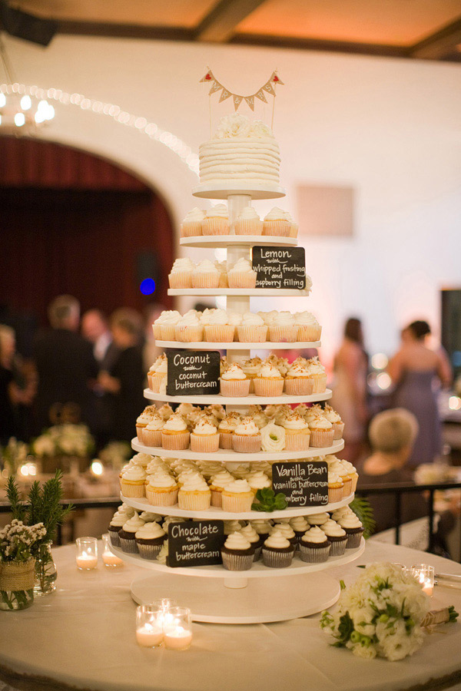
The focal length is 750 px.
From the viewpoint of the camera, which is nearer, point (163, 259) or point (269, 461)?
point (269, 461)

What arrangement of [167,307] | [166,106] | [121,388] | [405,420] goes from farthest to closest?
[167,307] > [166,106] > [121,388] > [405,420]

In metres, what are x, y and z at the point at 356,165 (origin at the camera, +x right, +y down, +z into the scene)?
(1.56, -2.22, 9.24)

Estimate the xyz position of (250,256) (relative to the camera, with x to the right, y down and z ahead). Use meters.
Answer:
(0.08, -0.38, 3.20)

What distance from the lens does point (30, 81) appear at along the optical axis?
793 centimetres

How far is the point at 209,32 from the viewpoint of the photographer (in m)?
7.92

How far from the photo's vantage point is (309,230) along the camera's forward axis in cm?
920

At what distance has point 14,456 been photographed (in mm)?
5340

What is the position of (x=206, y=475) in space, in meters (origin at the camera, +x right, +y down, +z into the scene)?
(-0.10, 0.52, 2.97)

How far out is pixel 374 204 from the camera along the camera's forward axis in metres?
9.44

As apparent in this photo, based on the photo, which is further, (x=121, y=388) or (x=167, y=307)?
(x=167, y=307)

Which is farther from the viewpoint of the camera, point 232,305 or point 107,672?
point 232,305

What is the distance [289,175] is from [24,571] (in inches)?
275

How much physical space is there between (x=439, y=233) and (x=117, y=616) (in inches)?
317

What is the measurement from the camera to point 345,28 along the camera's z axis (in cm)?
834

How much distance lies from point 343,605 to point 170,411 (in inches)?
43.3

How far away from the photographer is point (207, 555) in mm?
2697

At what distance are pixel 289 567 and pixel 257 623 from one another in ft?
0.76

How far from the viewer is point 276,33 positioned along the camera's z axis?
335 inches

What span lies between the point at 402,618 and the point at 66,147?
7.74 meters

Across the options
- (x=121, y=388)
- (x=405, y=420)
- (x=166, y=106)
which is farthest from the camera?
(x=166, y=106)

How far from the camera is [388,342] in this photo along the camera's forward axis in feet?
31.7

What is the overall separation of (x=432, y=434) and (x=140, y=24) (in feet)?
17.6
